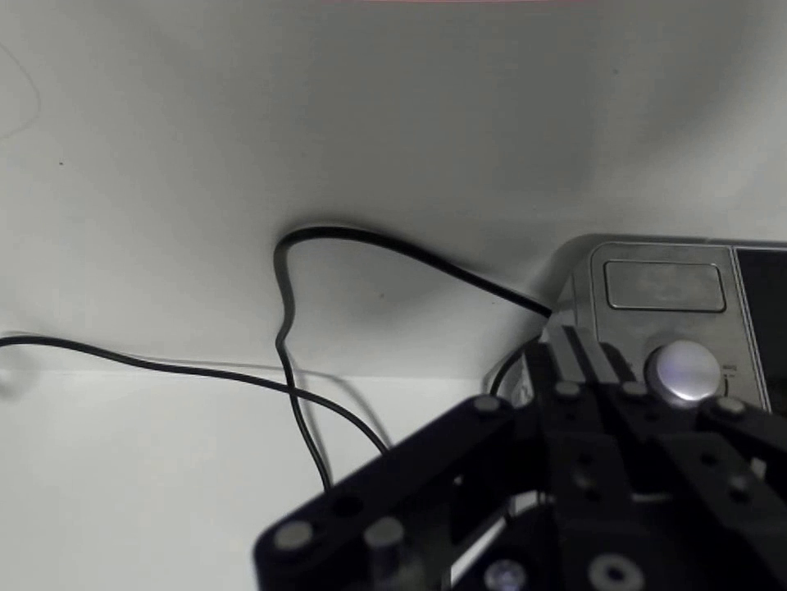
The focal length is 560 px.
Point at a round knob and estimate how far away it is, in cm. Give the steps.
Position in the image: (686, 371)
Opposite edges: (646, 370), (720, 373)
Size in pixels = √((720 - 646)² + (373 - 370)²) = 74 px
Physical size ≈ 3.3 cm
Depth = focal length · physical size / size in pixels = 560 · 3.3 / 74 = 25.0 cm
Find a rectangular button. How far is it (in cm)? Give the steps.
Position in the image: (665, 286)
Opposite edges: (606, 284), (721, 289)
Size in pixels = √((721 - 606)² + (289 - 284)²) = 115 px
Physical size ≈ 5.9 cm
Depth = focal length · physical size / size in pixels = 560 · 5.9 / 115 = 28.7 cm
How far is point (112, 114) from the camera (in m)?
0.235
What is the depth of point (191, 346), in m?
0.496
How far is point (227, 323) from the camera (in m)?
0.447
